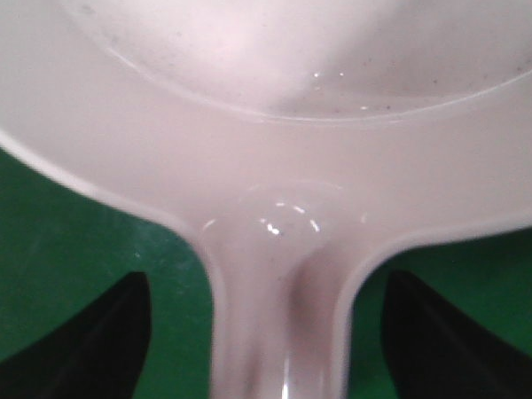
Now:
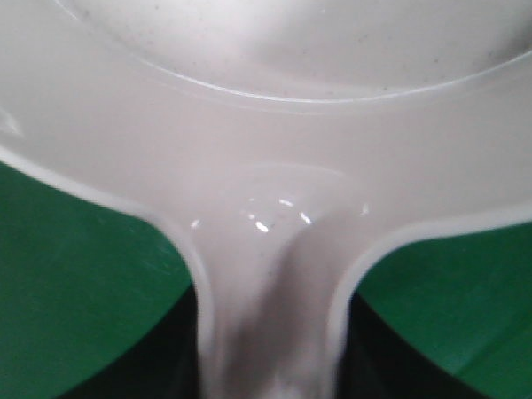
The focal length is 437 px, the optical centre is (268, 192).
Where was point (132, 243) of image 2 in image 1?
[110, 238]
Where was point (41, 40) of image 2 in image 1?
out of view
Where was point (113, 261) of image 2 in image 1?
[91, 262]
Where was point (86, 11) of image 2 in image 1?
out of view
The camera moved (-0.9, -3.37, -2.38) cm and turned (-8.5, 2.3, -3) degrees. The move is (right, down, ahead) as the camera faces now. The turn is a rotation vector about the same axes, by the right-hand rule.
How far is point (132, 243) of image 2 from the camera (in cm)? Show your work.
In image 1: (110, 238)
Lens distortion: small
With the camera's turn undone = (110, 238) rotated by (8.5, -2.3, 3) degrees = (90, 164)
Parallax in y = 164 − 243 = -79 px
Pixels from centre = 164 − 192 = -28 px
Depth = (focal length × move down − pixels from centre × move ahead) / parallax = (437 × (-3.37) − (-28) × (-2.38)) / (-79) = (-1472.69 − 66.64) / (-79) = -1539.33 / (-79) = 19.5 cm
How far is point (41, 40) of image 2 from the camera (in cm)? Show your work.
In image 1: out of view, so can't triangulate
Depth by eye ≈ 12.1 cm
